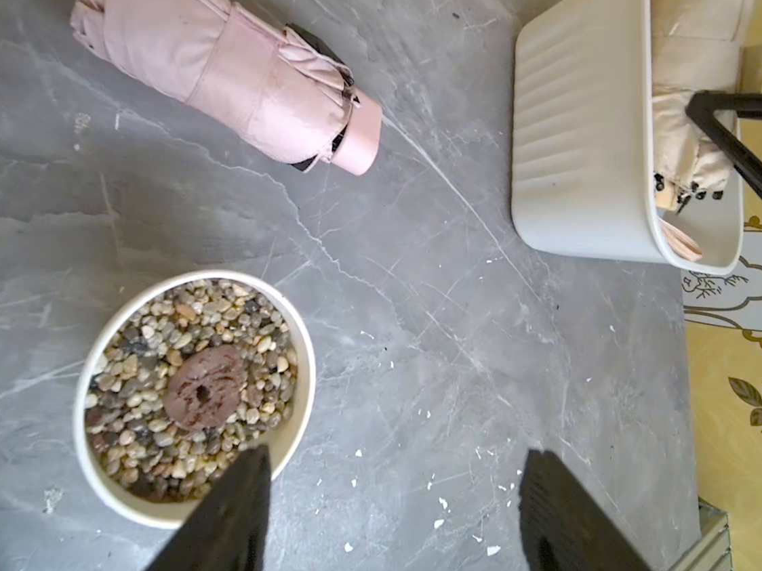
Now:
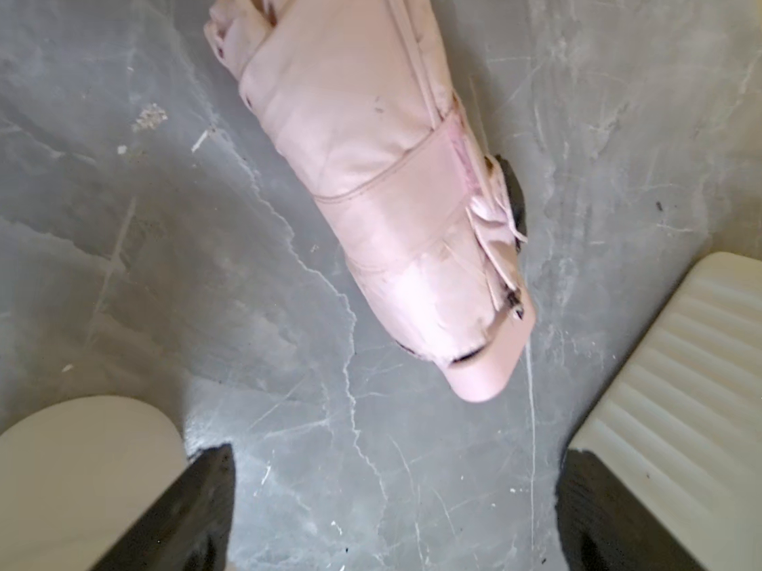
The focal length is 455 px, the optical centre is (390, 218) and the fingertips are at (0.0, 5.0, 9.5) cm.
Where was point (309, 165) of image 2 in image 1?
[170, 75]
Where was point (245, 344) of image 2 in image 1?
[220, 231]
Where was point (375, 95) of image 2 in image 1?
[178, 15]
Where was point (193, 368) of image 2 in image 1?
[197, 259]
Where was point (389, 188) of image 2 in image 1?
[219, 61]
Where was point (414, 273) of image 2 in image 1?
[268, 103]
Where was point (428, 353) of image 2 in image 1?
[314, 150]
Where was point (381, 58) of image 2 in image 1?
out of view
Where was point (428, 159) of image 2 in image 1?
[232, 37]
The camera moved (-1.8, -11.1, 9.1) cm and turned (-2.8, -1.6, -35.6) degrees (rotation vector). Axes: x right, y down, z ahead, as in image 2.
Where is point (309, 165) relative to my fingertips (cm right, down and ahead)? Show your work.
Same point in image 1: (170, 75)
Lens distortion: small
Corrected for the turn = (170, 75) rotated by (2.8, 1.6, 35.6) degrees = (312, -47)
Shift in y = -47 - 165 = -212 px
Pixels from centre = -47 - 218 = -265 px
Depth = (focal length · move down - pixels from centre · move ahead) / shift = (455 · (-11.1) - (-265) · 9.1) / (-212) = (-5050.5 - (-2411.5)) / (-212) = -2639 / (-212) = 12.4 cm
Right of the camera = (x - centre x) · depth / focal length = (309 - 390) · 12.4 / 455 = -2.2 cm
Down from the camera = (y - centre y) · depth / focal length = (165 - 218) · 12.4 / 455 = -1.4 cm
From the fingertips = (right, down, depth) - fingertips = (-2.2, -1.4, 12.4) - (0.0, 5.0, 9.5) = (-2.2, -6.4, 2.9) cm
Would the fingertips close on that exact spot? no
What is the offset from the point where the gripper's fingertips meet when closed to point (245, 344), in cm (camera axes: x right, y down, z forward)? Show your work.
Same point in image 1: (220, 231)
Lens distortion: small
Corrected for the turn = (220, 231) rotated by (2.8, 1.6, 35.6) degrees = (263, 113)
Shift in y = 113 - 344 = -231 px
Pixels from centre = 113 - 218 = -105 px
Depth = (focal length · move down - pixels from centre · move ahead) / shift = (455 · (-11.1) - (-105) · 9.1) / (-231) = (-5050.5 - (-955.5)) / (-231) = -4095 / (-231) = 17.7 cm
Right of the camera ≈ -5.7 cm
Down from the camera ≈ 4.6 cm
From the fingertips = (right, down, depth) - fingertips = (-5.7, 4.6, 17.7) - (0.0, 5.0, 9.5) = (-5.7, -0.4, 8.2) cm
Would the fingertips close on that exact spot? no
